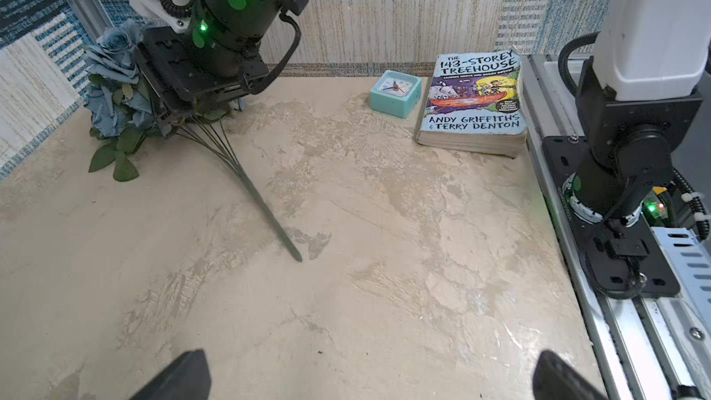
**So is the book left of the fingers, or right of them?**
right

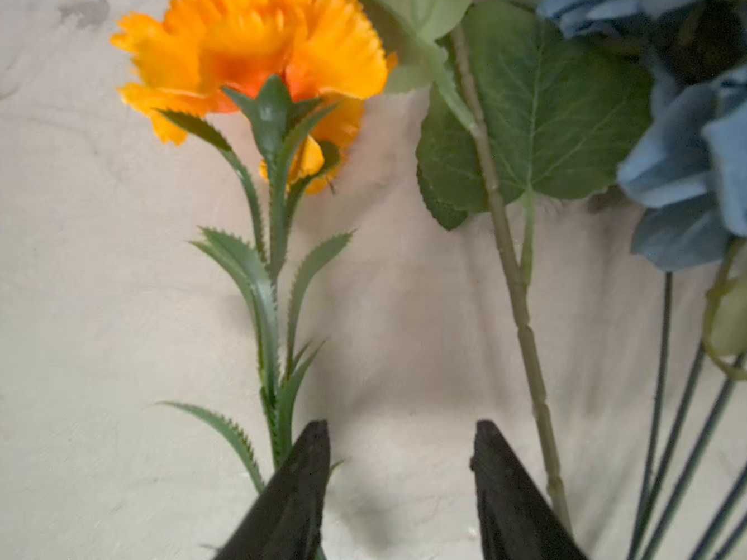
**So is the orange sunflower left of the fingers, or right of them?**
left

